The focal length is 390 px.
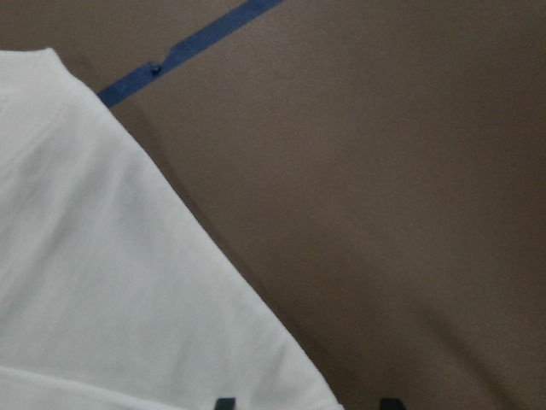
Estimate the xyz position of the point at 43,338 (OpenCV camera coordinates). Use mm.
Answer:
(-96, 56, 163)

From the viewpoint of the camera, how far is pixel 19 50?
7.60 inches

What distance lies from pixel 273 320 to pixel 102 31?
0.16 metres

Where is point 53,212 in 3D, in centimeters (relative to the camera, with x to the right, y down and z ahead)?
(-9.7, 0.4, 17.3)

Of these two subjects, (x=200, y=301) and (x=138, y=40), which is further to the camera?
(x=138, y=40)

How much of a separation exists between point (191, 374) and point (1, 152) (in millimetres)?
130

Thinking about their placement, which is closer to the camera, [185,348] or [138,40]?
[185,348]

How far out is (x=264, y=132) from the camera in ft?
0.58

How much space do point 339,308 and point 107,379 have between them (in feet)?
0.32

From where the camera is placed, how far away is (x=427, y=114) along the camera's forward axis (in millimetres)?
175

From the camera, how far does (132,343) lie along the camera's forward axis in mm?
163

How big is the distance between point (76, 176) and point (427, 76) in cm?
16.4

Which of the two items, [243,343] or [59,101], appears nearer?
[243,343]

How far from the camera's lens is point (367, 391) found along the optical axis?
155mm

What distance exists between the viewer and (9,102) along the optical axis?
183 mm

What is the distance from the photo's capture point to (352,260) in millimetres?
165

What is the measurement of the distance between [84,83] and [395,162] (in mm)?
149

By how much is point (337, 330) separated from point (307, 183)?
0.204 feet

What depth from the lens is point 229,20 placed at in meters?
0.19

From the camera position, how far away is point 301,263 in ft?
0.54

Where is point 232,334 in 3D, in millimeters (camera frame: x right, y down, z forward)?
(-17, 53, 162)
